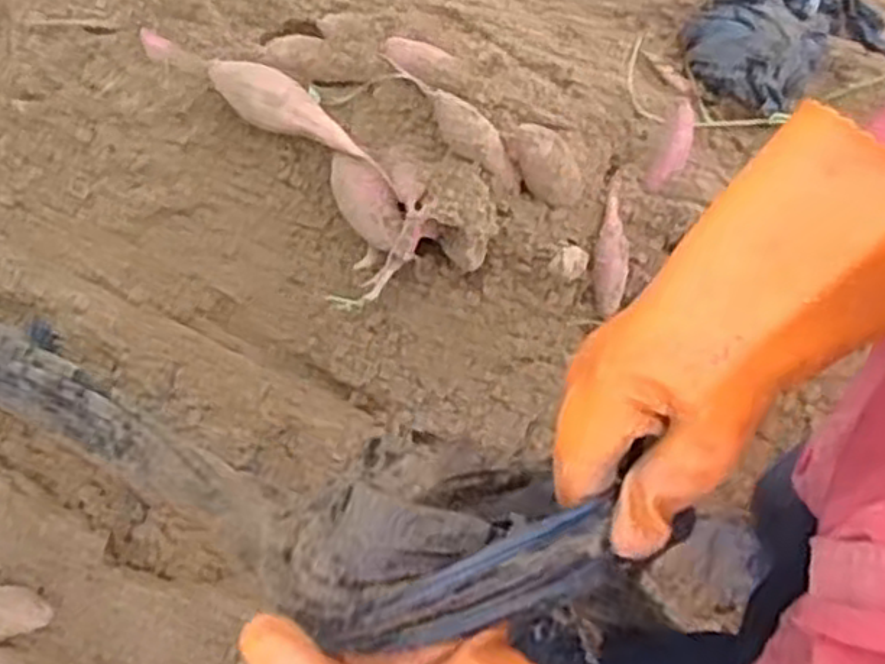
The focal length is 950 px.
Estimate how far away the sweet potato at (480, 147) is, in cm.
118.0
